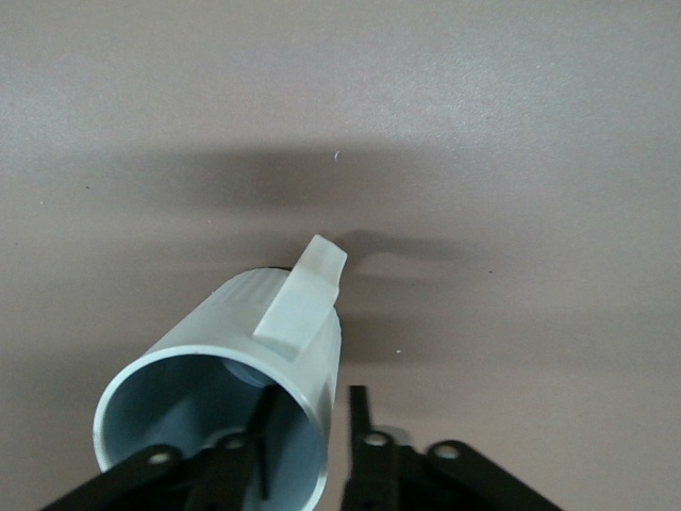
- i need the depth for the handle
Answer in centimetres. Use a full sentence. (Use 'unknown' if it's out of view.)
- The distance from the camera to the handle is 16.1cm.
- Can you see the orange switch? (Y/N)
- N
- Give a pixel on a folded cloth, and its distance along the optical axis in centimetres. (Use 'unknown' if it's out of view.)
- unknown
